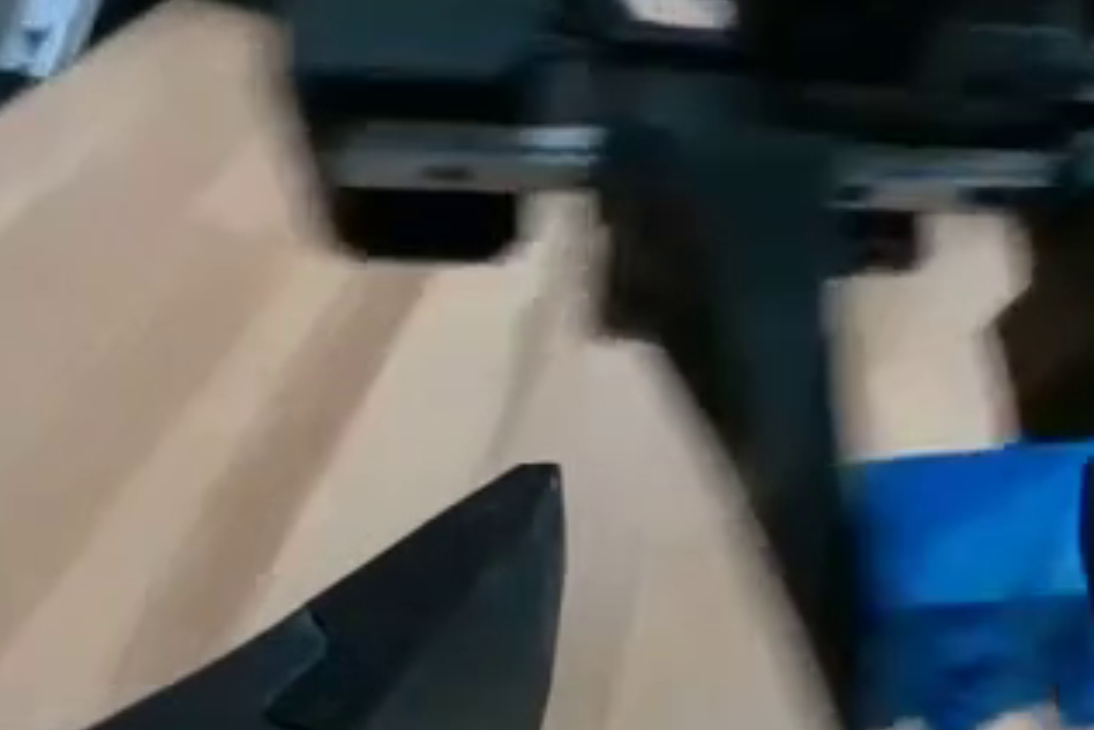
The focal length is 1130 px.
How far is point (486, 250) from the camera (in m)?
0.185
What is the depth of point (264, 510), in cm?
30.3
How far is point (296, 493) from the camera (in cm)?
31.1
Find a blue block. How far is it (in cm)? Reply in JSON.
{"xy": [988, 652], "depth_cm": 11.9}
